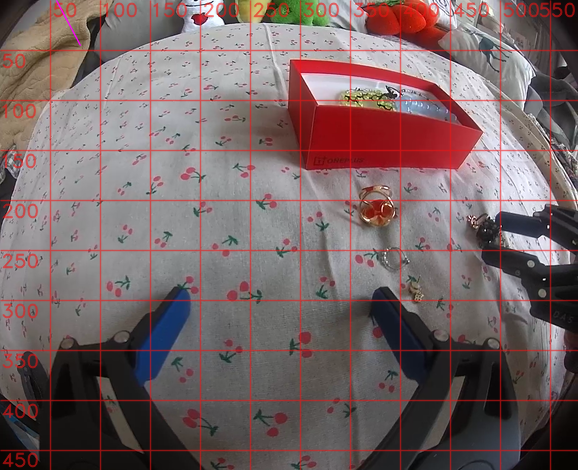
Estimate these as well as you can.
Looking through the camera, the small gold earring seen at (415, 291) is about 0.113 m away.
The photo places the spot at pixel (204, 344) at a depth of 0.097 m.
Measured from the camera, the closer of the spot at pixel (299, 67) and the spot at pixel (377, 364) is the spot at pixel (377, 364).
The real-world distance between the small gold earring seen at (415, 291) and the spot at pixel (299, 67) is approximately 0.203 m.
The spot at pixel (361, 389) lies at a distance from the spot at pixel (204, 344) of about 0.082 m.
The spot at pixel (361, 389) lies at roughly 0.083 m from the camera.
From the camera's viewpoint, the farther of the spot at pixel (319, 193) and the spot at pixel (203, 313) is the spot at pixel (319, 193).
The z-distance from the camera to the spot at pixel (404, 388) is 0.080 m.
